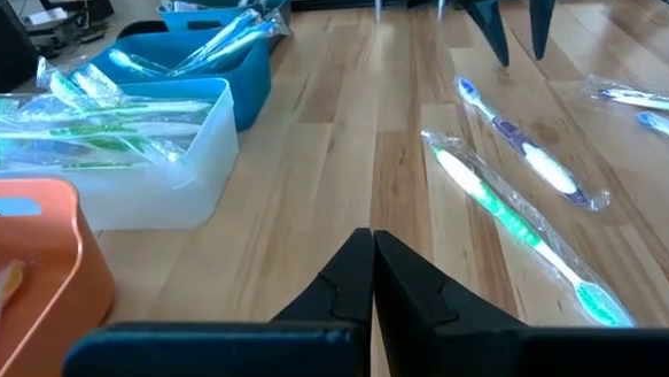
- Work out how far the spot at (4,5) is from the camera's viewpoint. [cm] Return JSON.
- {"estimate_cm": 305.7}
- Is the distance from the camera to the spot at (345,159) smaller than the distance from the camera to the spot at (203,298)? Return JSON.
- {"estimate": false}
- Camera distance of the spot at (194,209) in cm? Return JSON.
- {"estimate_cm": 28.0}
- Is the distance from the camera to the spot at (28,25) greater than the distance to the spot at (267,206)? Return JSON.
- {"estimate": true}
- Let me know the depth of the spot at (615,208). [cm] Return JSON.
- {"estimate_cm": 26.2}
- Distance of the spot at (345,159) relative to the spot at (194,209) in cm? Return JSON.
- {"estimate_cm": 13.7}
- What's the as-the-crow-flies distance from the spot at (267,206) to the spot at (28,25) in cm? Return JSON.
- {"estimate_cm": 457.5}
